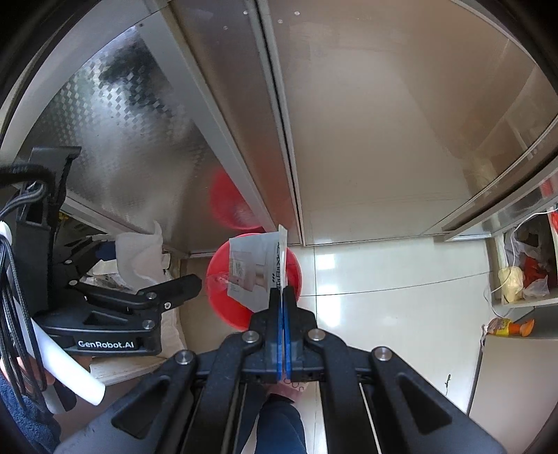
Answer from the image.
point x=168, y=105 z-depth: 11.5 centimeters
point x=452, y=279 z-depth: 58.7 centimeters
point x=285, y=167 z-depth: 22.5 centimeters
point x=189, y=318 z-depth: 65.4 centimeters
point x=307, y=264 z-depth: 67.9 centimeters
point x=211, y=119 z-depth: 13.6 centimeters
depth to point x=391, y=226: 49.3 centimeters
